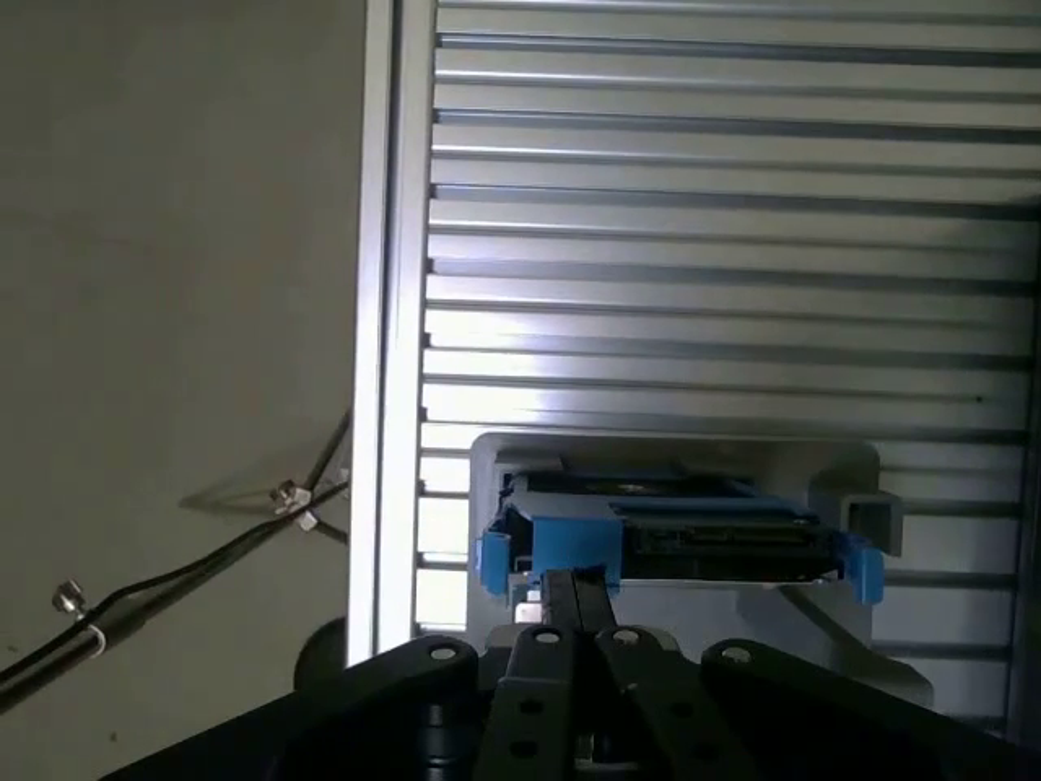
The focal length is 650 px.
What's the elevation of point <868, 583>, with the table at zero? Point <868, 583> is 16.3cm above the table.
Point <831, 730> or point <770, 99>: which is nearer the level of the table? The one that's lower is point <770, 99>.
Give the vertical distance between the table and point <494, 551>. Point <494, 551> is 16.0cm above the table.
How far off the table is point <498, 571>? Relative to the table, the height of point <498, 571> is 16.1cm.
